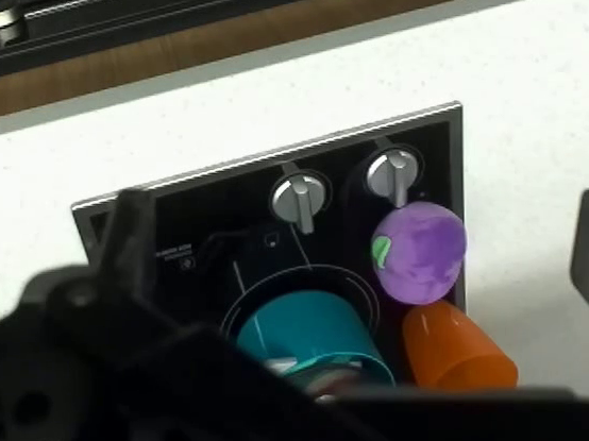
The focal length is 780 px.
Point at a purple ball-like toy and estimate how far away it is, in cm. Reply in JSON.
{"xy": [417, 235], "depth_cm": 56.5}
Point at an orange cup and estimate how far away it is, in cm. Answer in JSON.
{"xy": [459, 362], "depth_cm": 59.8}
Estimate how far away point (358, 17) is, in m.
0.605
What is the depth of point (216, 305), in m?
0.632
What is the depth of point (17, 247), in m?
0.579
